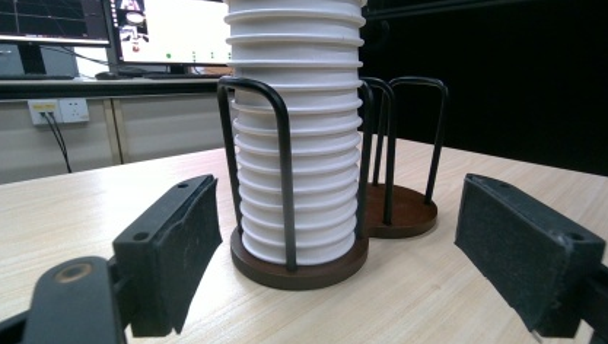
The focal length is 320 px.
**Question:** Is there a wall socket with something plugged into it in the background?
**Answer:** Yes, a cable is plugged into a socket on the left.

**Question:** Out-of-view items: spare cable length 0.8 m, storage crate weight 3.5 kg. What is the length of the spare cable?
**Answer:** The spare cable is 0.8 m long.

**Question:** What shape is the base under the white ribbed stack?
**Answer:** The base is round, like a disc.

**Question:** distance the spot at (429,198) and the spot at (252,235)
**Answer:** It comes to 7.2 inches.

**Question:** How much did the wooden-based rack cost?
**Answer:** Can't tell from the photo.

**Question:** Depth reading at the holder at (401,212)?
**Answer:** The holder at (401,212) sits about 11.6 inches away.

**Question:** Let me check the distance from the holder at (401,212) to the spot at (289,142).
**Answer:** My estimate is 6.6 inches.

